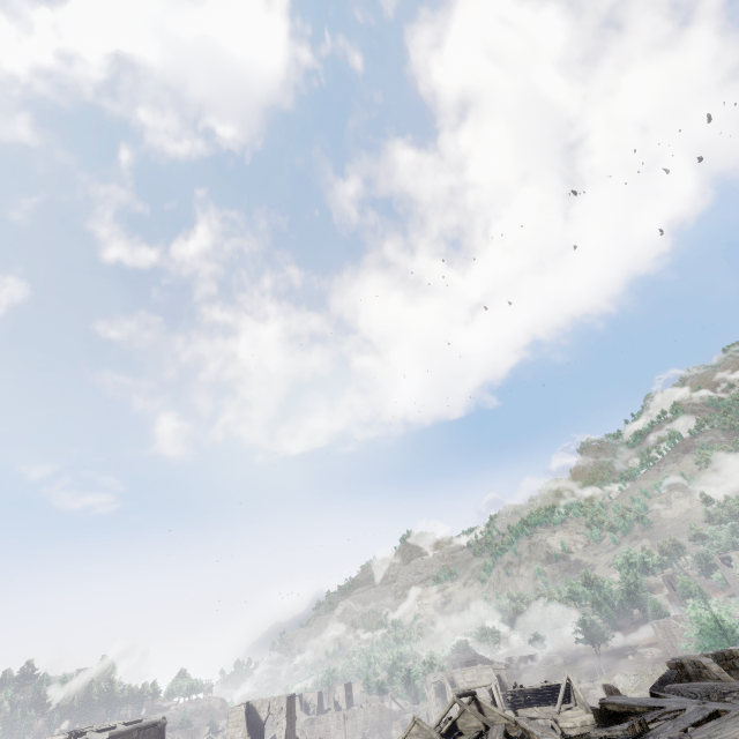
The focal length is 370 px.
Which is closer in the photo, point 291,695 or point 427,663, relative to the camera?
point 291,695

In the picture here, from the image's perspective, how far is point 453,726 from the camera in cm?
3719

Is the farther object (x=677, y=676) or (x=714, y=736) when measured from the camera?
(x=677, y=676)

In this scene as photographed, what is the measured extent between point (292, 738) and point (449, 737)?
751 inches

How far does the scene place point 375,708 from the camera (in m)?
69.2

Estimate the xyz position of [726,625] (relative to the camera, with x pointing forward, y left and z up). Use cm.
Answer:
(4912, -4751, -3400)

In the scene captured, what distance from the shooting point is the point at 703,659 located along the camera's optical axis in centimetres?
2309

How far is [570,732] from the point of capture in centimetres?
3906

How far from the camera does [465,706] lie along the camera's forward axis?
3381cm

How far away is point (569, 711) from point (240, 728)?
36.5 metres

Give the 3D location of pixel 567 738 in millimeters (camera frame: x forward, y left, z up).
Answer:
(6902, -3699, -6892)

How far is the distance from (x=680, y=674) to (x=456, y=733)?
2264 centimetres

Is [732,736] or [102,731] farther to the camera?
[102,731]

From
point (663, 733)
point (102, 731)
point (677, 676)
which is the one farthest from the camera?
point (102, 731)

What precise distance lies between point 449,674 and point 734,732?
67801 millimetres

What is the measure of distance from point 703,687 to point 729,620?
64.3m

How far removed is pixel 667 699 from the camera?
21.5 feet

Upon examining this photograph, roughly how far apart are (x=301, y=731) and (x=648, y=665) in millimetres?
67160

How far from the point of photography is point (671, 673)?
24094 mm

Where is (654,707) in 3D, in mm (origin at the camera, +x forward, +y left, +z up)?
(6445, -4965, -5891)

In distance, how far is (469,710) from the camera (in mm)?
33531

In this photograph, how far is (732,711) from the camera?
204 inches

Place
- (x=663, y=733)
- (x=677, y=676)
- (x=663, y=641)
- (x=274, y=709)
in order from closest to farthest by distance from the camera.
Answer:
(x=663, y=733) → (x=677, y=676) → (x=274, y=709) → (x=663, y=641)
